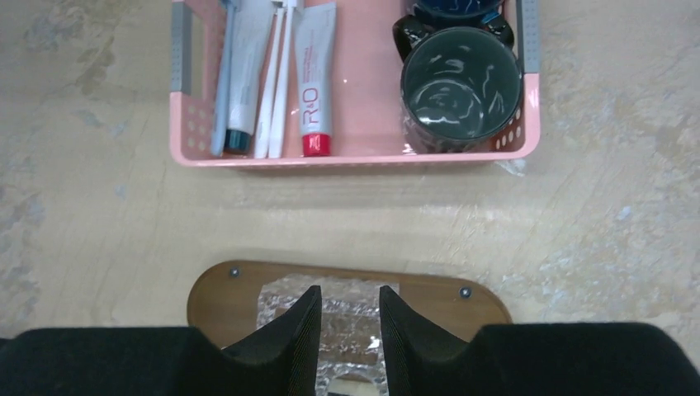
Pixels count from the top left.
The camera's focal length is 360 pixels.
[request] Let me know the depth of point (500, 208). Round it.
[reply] 0.35 m
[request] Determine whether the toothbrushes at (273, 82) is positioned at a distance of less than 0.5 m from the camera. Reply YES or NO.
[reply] YES
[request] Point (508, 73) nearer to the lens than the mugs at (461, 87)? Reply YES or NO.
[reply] YES
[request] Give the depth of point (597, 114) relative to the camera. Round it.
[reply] 0.34 m
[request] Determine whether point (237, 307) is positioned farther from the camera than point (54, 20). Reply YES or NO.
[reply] NO
